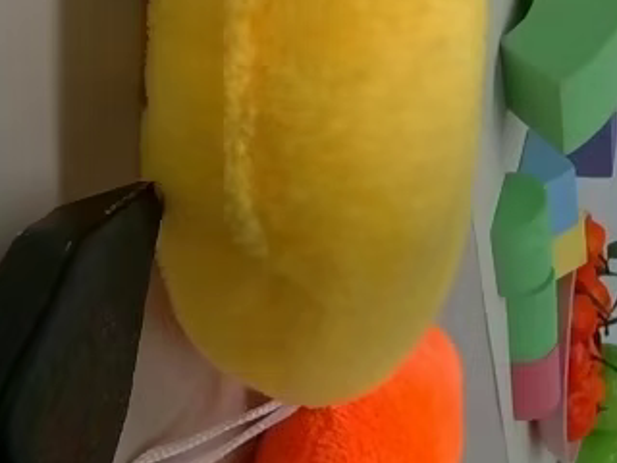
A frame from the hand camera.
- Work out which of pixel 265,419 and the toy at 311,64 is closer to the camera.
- the toy at 311,64
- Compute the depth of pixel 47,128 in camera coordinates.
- 4.0 in
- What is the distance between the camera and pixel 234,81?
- 3.4 in
